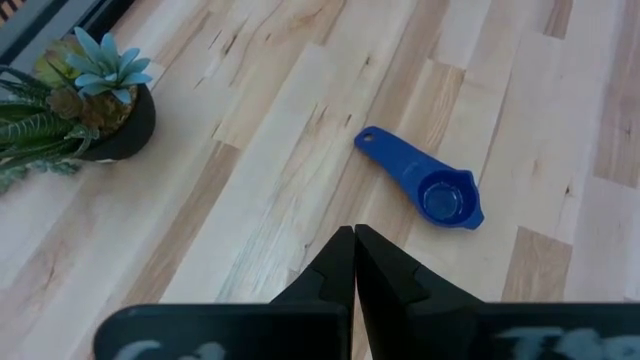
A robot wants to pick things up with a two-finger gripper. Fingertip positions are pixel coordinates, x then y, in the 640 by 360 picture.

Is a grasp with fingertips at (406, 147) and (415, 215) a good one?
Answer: No

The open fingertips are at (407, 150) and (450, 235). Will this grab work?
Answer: No

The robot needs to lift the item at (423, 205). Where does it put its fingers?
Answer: [[391, 208], [429, 152]]

